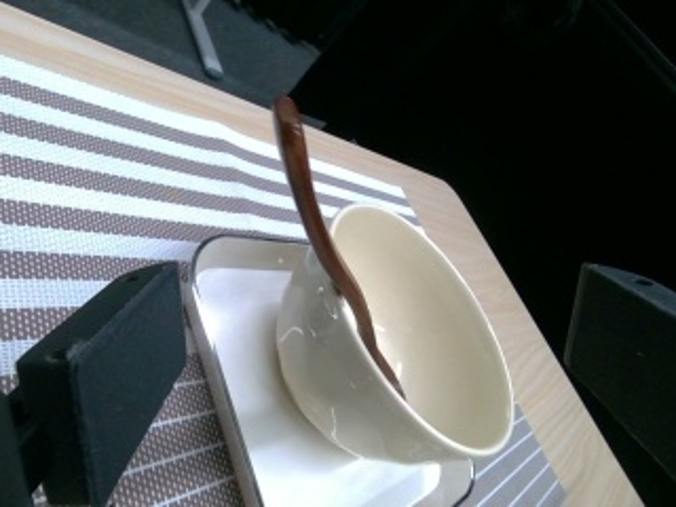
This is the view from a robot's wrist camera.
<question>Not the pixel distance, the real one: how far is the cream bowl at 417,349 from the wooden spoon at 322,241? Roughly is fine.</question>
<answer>About 14 cm.</answer>
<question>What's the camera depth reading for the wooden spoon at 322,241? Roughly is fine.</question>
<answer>About 13 cm.</answer>
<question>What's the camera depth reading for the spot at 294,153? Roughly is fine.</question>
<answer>About 11 cm.</answer>
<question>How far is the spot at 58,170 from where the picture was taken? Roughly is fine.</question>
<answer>About 19 cm.</answer>
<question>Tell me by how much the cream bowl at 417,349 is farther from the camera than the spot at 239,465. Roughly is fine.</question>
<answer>About 9 cm.</answer>
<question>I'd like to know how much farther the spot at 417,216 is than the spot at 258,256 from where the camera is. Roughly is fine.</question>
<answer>About 22 cm.</answer>
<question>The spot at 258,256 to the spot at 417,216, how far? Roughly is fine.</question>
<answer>About 26 cm.</answer>
